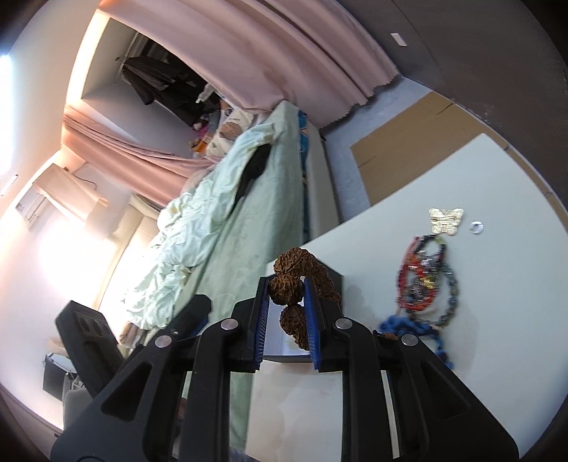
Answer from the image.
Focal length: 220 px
**For the spot at pixel (166, 338) and the spot at pixel (278, 75), whose distance to the camera is larger?**
The spot at pixel (278, 75)

**How far is the spot at pixel (174, 346) from me, looking through this camera in centimeters? No need to be exact.**
About 6 cm

**Give me the depth of the spot at pixel (266, 197). Use centimeters. No need to be exact.**
About 65 cm

**Is the separation between the spot at pixel (100, 182) and the camera under 300 cm? Return a boolean.**
True

**Please determine how far apart the spot at pixel (174, 346) and the spot at pixel (266, 197) are. Use centimeters. No need to be exact.**
About 60 cm

**Out of the spot at pixel (433, 297) and the spot at pixel (306, 381), which one is the farther away?**
The spot at pixel (306, 381)

